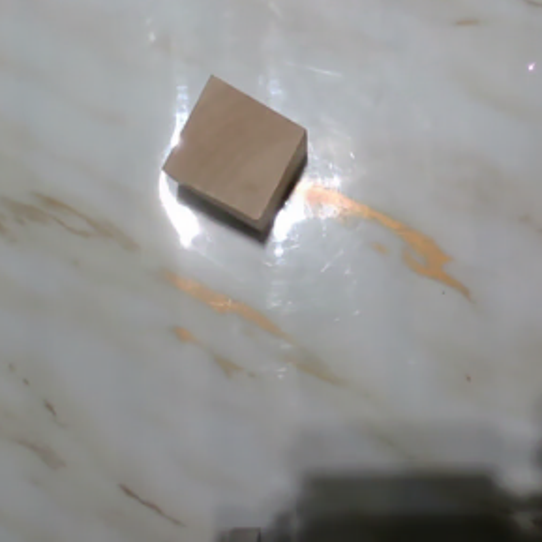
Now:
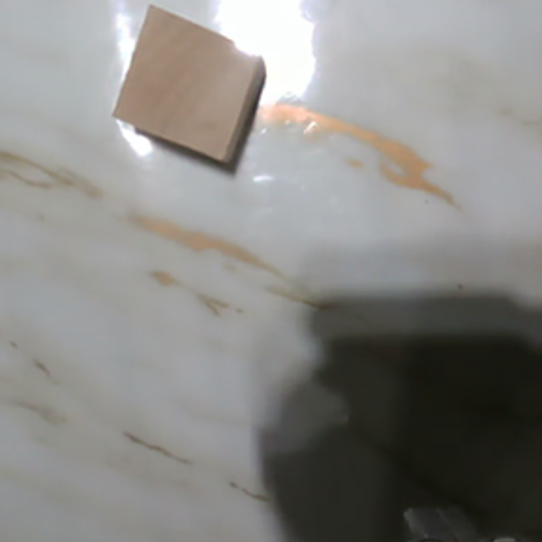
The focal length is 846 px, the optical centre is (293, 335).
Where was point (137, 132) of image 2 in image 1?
[181, 189]
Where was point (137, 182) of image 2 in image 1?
[173, 241]
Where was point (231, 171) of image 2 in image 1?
[262, 241]
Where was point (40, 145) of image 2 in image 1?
[86, 195]
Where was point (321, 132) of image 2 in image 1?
[351, 216]
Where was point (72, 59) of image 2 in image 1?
[129, 122]
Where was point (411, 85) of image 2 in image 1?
[440, 184]
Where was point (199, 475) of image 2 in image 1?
[188, 538]
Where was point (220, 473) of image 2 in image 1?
[209, 539]
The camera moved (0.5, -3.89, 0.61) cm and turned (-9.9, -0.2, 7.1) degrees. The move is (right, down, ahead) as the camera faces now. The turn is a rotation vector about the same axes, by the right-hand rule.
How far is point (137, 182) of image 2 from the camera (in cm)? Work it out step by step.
Match in image 1: (173, 241)
Lens distortion: small
With the camera's turn undone = (173, 241) rotated by (9.9, 0.2, -7.1) degrees = (152, 105)
Disparity in y = 105 - 182 = -77 px
Pixels from centre = 105 - 335 = -230 px
Depth = (focal length * move down - pixels from centre * move ahead) / disparity = (846 * (-3.89) - (-230) * 0.61) / (-77) = (-3290.94 - (-140.3)) / (-77) = -3150.64 / (-77) = 40.9 cm
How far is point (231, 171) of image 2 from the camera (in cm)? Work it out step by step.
Match in image 1: (262, 241)
Lens distortion: small
With the camera's turn undone = (262, 241) rotated by (9.9, 0.2, -7.1) degrees = (243, 94)
Disparity in y = 94 - 171 = -77 px
Pixels from centre = 94 - 335 = -241 px
Depth = (focal length * move down - pixels from centre * move ahead) / disparity = (846 * (-3.89) - (-241) * 0.61) / (-77) = (-3290.94 - (-147.01)) / (-77) = -3143.93 / (-77) = 40.8 cm
